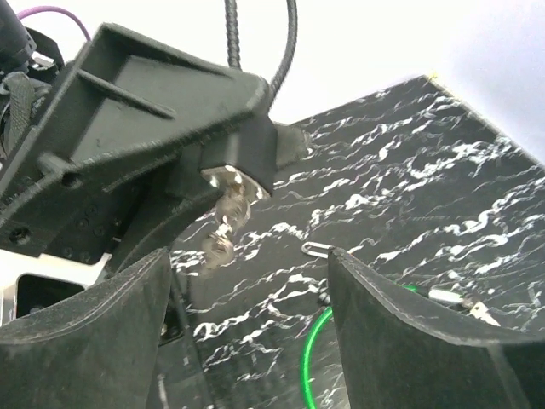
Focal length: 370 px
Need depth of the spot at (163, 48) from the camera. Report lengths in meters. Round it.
Its depth is about 0.14 meters.
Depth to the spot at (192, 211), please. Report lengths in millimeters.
Looks like 175 millimeters.
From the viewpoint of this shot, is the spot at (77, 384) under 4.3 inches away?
yes
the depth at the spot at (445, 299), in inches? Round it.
It's roughly 22 inches from the lens.
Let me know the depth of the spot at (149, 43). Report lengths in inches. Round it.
Estimated at 6 inches.
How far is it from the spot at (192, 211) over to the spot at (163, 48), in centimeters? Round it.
Close to 7 centimeters.
